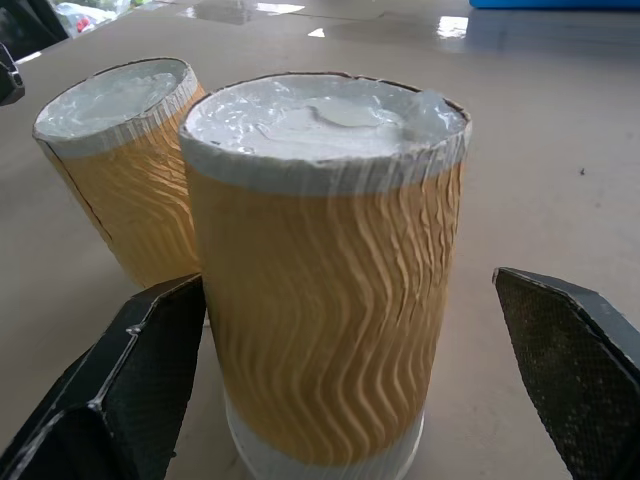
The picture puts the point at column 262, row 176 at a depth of 63 mm.
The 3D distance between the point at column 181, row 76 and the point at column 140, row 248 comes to 58 mm.
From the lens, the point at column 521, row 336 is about 88 mm away.
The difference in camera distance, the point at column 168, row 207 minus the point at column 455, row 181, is 48 mm.
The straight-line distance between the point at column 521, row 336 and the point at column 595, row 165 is 132 mm.
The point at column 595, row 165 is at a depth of 177 mm.
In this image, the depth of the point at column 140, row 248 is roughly 130 mm.
